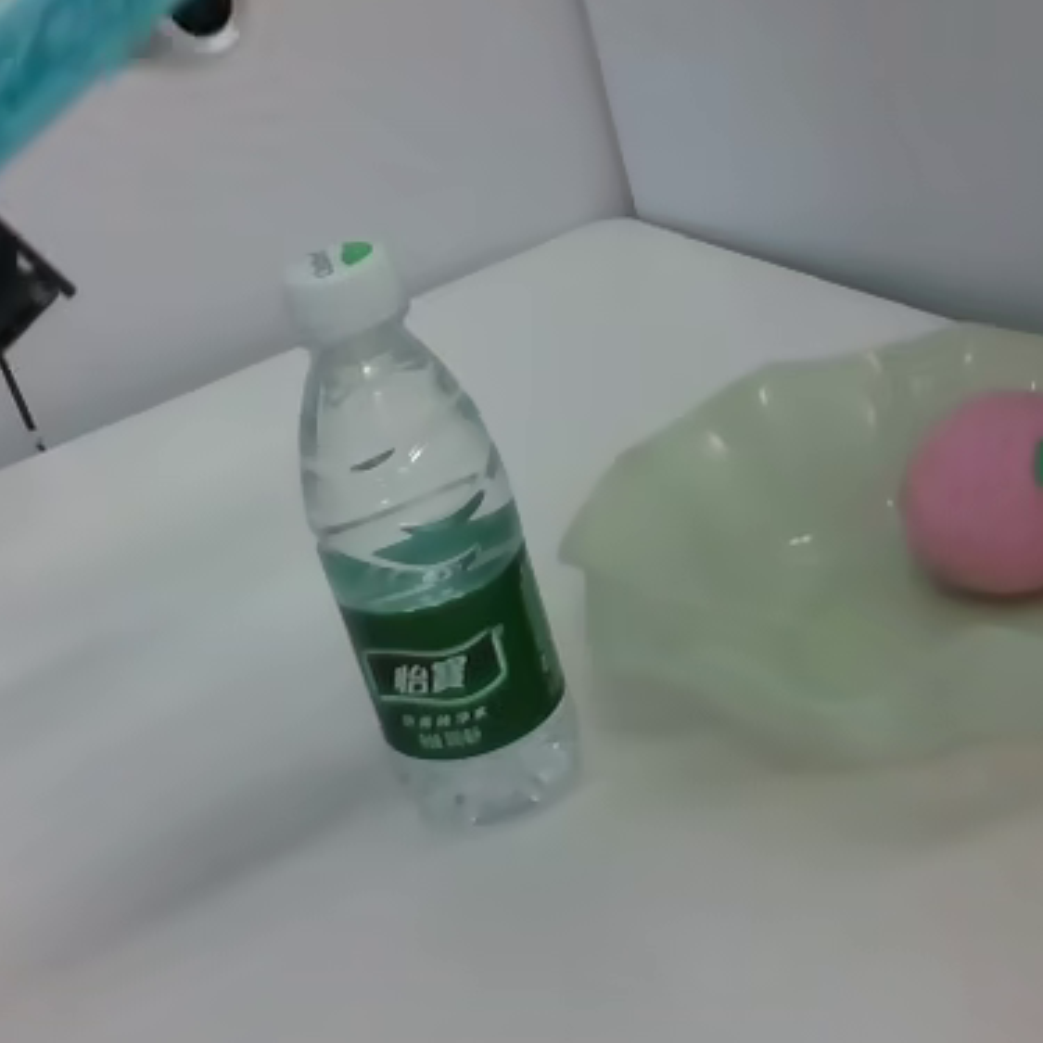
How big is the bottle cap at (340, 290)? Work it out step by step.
Actual size ≈ 3.0 cm
Edges: (292, 312), (393, 267)
Apparent size = √((393 - 292)² + (312 - 267)²) = 111 px
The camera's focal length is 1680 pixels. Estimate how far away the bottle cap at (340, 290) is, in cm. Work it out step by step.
Depth = focal length × actual size / apparent size = 1680 × 3.0 / 111 = 45.4 cm
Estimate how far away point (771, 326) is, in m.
0.795
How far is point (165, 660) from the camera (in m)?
0.663
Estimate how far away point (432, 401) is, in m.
0.468
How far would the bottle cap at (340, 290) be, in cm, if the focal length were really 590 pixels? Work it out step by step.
Depth = focal length × actual size / apparent size = 590 × 3.0 / 111 = 15.9 cm
